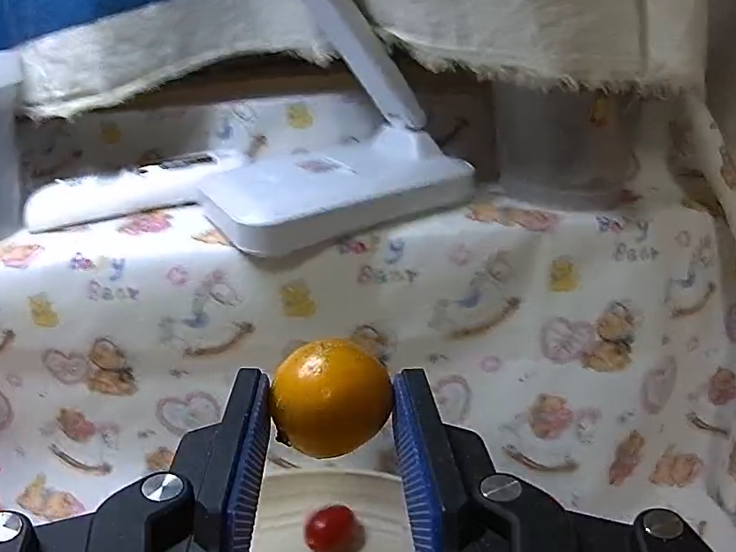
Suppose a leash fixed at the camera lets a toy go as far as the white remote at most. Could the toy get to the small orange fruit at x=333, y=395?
Yes.

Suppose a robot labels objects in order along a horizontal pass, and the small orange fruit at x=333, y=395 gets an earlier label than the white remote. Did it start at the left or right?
Right.

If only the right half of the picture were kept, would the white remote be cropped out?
Yes.

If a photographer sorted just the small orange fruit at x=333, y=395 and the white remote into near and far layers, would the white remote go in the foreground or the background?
The background.

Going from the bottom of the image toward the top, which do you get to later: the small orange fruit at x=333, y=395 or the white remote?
The white remote.

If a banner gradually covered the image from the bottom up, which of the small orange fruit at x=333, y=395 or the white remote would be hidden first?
The small orange fruit.

